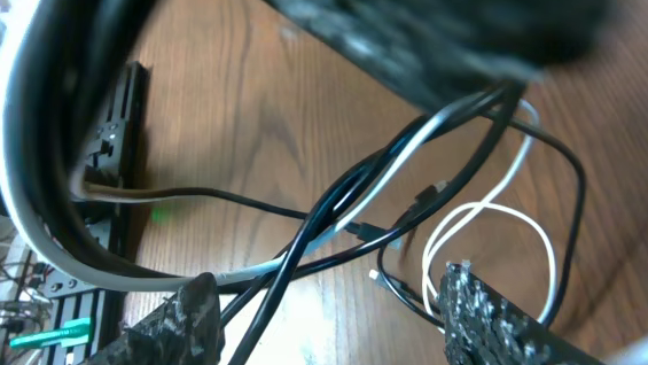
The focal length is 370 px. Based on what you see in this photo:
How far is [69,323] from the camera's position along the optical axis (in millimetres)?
346

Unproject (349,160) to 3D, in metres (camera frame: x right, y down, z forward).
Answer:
(0.025, -0.022, 0.371)

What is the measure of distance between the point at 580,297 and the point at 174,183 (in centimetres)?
39.2

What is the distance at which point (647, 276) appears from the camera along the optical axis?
269mm

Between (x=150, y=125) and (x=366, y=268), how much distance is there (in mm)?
325

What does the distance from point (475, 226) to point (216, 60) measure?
1.227 feet

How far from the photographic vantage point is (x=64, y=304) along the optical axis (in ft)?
1.187

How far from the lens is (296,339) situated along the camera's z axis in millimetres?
312

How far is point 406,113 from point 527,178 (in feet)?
0.412

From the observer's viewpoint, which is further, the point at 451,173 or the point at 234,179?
the point at 234,179

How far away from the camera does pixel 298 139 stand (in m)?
0.396

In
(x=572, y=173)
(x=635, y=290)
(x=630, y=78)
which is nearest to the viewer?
(x=635, y=290)

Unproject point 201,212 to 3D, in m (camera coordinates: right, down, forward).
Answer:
(-0.129, 0.032, 0.389)

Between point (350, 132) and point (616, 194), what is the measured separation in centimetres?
23.2

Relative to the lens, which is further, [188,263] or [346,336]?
[188,263]

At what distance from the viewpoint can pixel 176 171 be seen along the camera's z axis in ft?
1.383

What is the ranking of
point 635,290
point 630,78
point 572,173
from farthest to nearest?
point 630,78 > point 572,173 > point 635,290

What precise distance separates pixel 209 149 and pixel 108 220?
12.7 cm

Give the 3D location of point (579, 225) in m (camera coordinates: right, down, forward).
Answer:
(0.201, 0.034, 0.293)

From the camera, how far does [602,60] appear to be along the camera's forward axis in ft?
1.136

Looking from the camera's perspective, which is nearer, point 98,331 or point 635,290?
point 635,290

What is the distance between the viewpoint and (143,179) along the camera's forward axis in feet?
1.406

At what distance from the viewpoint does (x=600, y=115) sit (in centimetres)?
32.5
